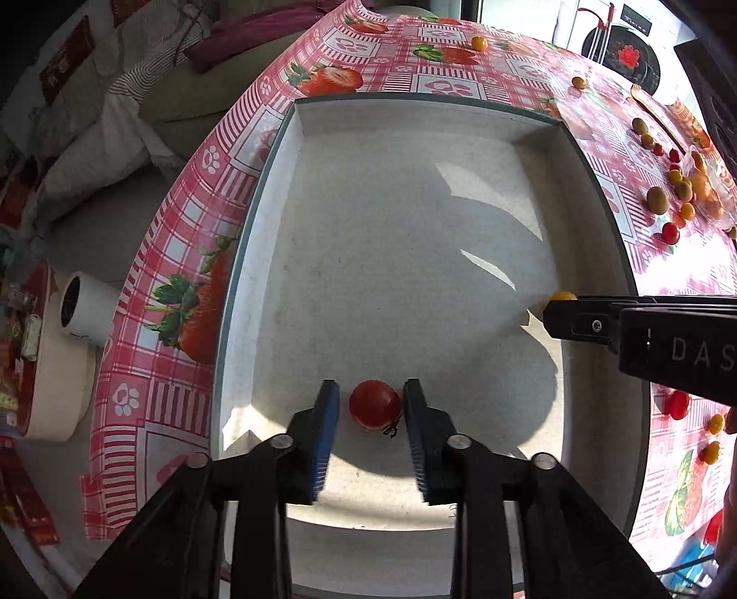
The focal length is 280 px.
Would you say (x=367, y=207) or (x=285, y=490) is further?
(x=367, y=207)

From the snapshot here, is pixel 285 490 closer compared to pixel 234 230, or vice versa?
pixel 285 490

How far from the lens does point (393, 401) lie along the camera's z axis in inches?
4.53

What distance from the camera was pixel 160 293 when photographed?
0.125m

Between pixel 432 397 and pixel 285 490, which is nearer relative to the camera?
pixel 285 490

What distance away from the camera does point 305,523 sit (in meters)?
0.113

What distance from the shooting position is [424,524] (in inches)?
4.29

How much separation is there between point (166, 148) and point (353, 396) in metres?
1.198

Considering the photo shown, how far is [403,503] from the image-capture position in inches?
4.46

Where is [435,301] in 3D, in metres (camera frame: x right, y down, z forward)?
(0.033, -0.007, 0.142)

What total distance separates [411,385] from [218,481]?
82 mm

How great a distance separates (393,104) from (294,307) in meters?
0.157

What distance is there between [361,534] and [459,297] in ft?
0.431

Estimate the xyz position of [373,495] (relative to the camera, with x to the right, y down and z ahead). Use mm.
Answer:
(1, 85, 116)

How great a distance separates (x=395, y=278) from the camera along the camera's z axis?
0.147m

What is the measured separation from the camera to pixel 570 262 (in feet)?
0.469

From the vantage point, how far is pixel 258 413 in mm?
131
